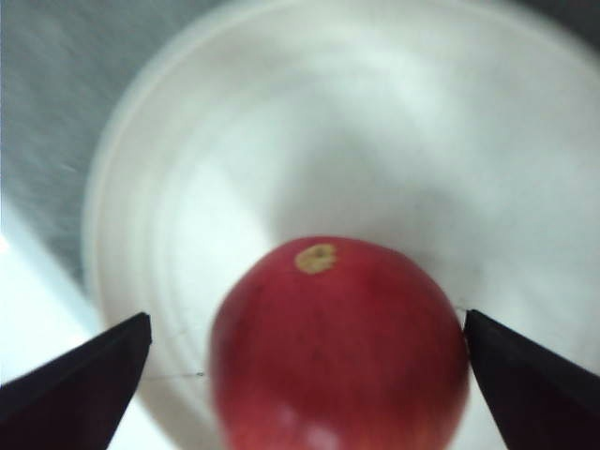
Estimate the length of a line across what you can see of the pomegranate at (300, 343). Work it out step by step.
Actual span ≈ 6.9 cm
Edge pixels: (211, 343), (464, 343)
Apparent span = 464 - 211 = 253 px
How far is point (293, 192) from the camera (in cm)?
16.4
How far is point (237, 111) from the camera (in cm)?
15.5
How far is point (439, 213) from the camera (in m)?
0.151
